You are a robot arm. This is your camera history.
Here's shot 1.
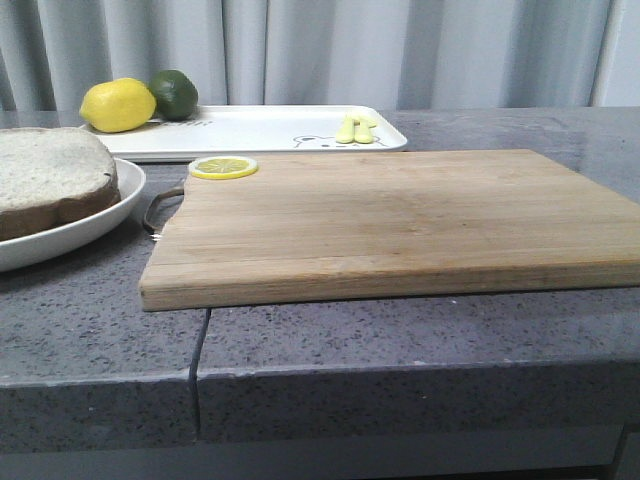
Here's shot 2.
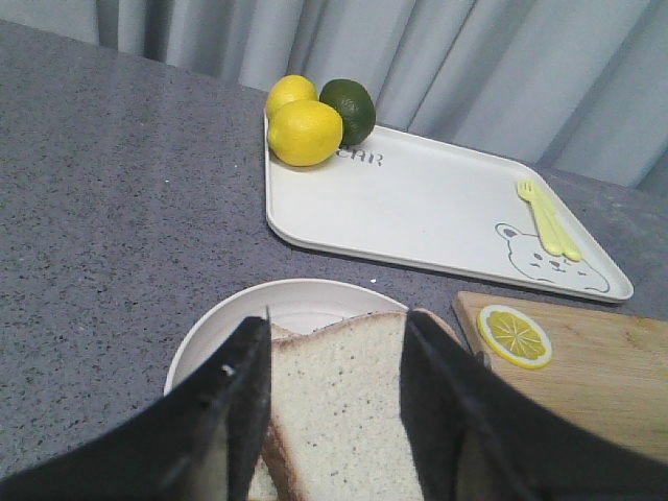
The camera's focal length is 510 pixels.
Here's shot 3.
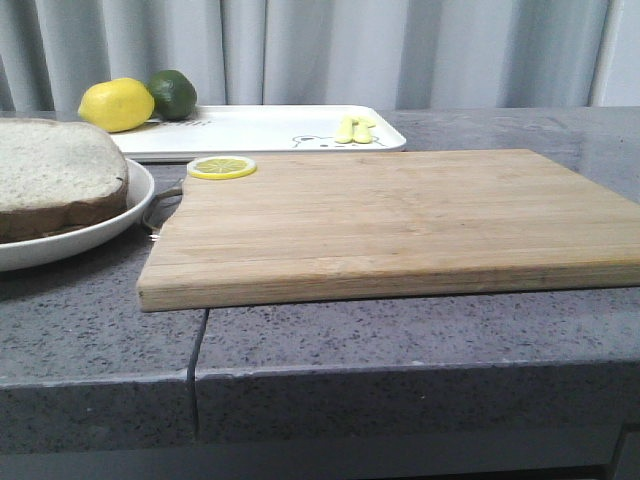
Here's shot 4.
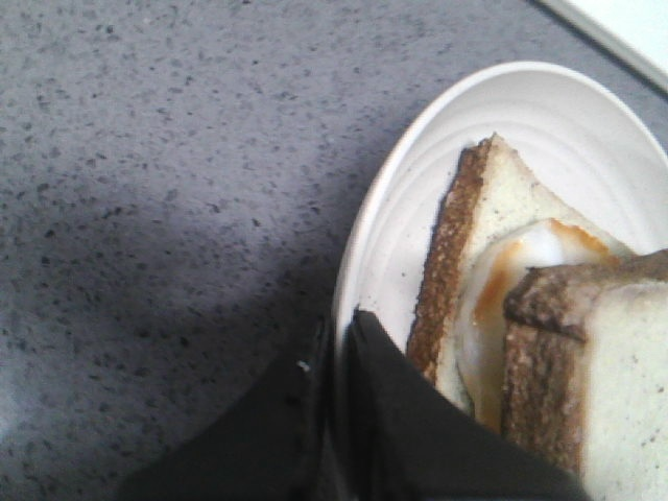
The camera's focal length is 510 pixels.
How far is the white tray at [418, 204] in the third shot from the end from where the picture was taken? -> about 53.3 cm
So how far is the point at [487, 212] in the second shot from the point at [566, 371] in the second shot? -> about 23.0 cm
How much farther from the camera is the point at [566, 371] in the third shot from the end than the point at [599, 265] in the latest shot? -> 21.7 cm
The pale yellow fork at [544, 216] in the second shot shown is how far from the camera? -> about 59.5 cm
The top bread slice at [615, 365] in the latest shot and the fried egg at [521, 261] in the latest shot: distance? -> about 3.8 cm
